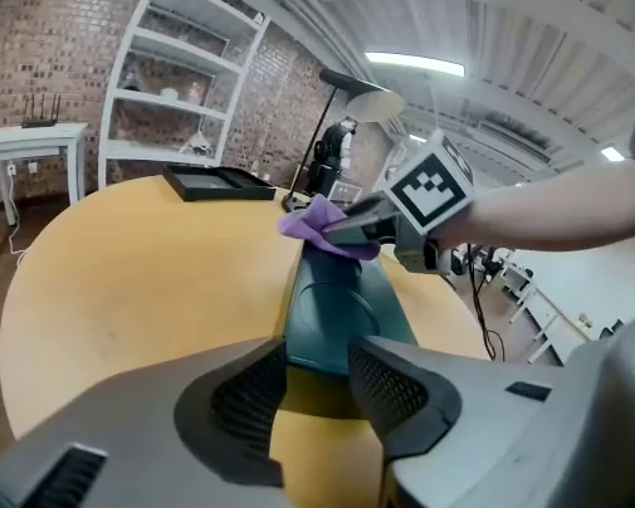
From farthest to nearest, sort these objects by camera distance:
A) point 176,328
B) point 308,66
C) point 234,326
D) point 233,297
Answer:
point 308,66, point 233,297, point 234,326, point 176,328

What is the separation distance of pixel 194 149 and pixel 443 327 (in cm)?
196.2

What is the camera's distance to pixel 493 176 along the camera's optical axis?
330.8cm

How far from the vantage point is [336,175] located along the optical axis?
8.296 ft

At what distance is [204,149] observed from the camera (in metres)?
1.379

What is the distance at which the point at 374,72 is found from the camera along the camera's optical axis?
233.8 centimetres

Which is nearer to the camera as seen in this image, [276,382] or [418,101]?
[276,382]

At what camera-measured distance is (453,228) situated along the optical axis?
0.175 m

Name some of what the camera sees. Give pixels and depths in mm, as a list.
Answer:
- cloth (313, 220): 265 mm

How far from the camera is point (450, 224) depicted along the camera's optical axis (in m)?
0.174

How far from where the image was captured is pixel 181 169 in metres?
0.506

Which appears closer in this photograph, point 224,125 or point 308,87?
point 224,125

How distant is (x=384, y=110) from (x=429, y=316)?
0.526m

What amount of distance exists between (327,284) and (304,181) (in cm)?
270.4

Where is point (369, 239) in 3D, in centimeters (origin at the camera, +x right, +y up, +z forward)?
(6.5, 1.8, 23.3)

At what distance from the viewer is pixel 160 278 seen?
8.15 inches

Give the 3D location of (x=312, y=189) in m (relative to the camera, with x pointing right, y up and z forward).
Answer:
(-0.073, 0.914, 2.578)

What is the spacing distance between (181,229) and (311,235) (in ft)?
0.799
